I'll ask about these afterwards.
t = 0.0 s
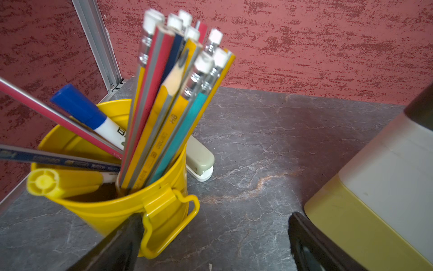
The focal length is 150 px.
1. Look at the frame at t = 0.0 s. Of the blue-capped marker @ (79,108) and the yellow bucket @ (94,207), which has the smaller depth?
the yellow bucket
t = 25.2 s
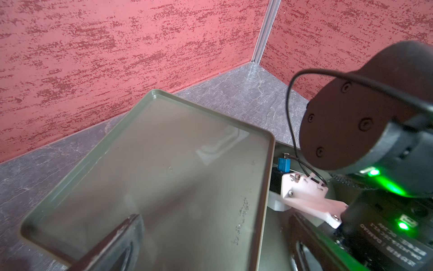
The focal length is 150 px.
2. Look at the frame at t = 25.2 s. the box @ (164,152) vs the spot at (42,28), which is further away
the spot at (42,28)
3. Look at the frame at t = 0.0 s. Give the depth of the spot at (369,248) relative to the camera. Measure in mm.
~139 millimeters
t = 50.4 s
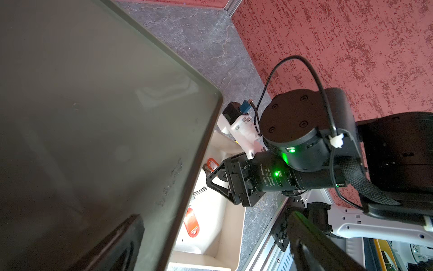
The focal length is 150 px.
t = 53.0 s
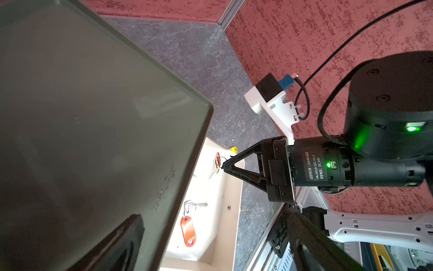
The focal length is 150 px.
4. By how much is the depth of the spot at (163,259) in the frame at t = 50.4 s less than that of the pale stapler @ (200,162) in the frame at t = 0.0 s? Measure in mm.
77 millimeters
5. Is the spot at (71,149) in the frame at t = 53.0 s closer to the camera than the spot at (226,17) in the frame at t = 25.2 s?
yep
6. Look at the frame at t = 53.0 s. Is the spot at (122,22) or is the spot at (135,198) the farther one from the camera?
the spot at (122,22)
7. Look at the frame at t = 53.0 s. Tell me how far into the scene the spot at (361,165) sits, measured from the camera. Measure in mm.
~146 millimeters
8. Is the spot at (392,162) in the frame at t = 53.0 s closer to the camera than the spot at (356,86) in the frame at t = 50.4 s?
yep
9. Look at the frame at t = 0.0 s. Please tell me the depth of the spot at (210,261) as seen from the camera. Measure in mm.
~156 millimeters
